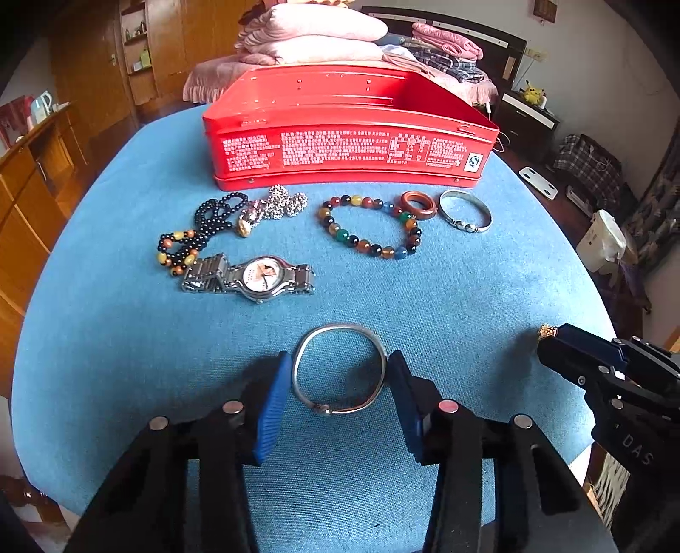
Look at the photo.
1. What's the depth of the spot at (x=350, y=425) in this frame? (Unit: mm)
~109 millimetres
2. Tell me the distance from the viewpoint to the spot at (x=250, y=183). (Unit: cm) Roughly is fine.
~19 centimetres
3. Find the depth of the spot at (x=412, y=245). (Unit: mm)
~162 millimetres
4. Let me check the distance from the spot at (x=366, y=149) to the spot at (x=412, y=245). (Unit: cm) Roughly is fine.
~8 centimetres
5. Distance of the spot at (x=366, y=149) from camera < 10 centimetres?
no
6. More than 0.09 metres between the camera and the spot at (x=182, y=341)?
yes
